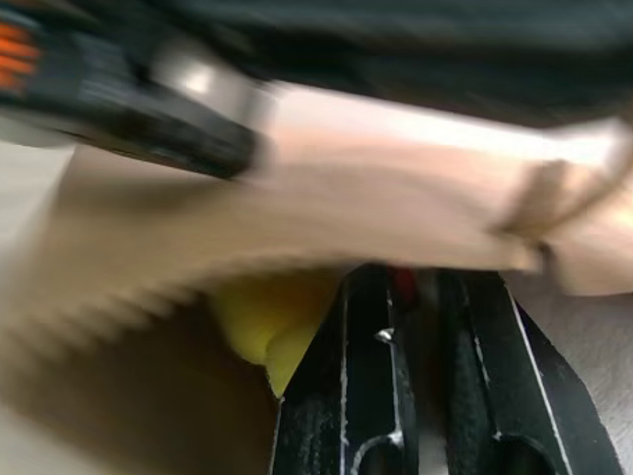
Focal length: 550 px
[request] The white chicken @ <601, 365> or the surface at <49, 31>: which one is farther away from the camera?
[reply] The white chicken @ <601, 365>.
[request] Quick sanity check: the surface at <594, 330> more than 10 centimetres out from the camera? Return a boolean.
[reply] False
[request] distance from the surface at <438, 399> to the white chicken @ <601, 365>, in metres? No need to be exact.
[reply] Roughly 0.03 metres.
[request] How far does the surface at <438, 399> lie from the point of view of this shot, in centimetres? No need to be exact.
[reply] Roughly 7 centimetres.
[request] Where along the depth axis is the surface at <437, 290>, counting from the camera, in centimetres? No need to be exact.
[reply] Roughly 8 centimetres.
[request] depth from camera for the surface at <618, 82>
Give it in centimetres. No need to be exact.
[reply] Roughly 5 centimetres.
